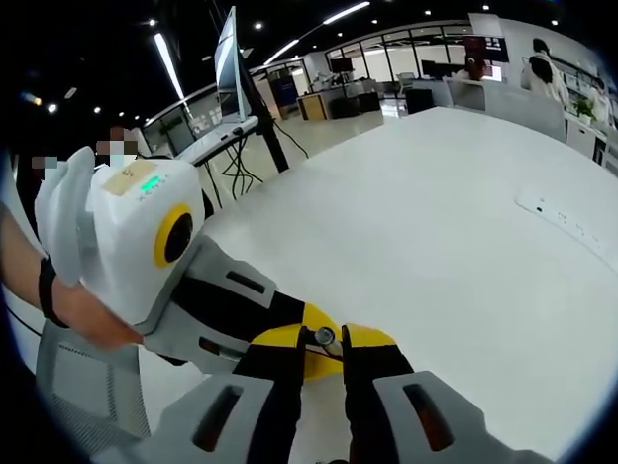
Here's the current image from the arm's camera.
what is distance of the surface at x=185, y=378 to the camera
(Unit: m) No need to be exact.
0.16 metres
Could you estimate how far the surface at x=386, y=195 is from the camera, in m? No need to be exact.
0.29 metres
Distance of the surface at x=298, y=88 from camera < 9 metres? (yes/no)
yes
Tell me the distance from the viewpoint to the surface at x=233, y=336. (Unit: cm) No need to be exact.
10 centimetres
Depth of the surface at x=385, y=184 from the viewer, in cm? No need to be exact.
32 centimetres
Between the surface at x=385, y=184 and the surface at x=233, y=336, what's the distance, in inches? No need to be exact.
12 inches
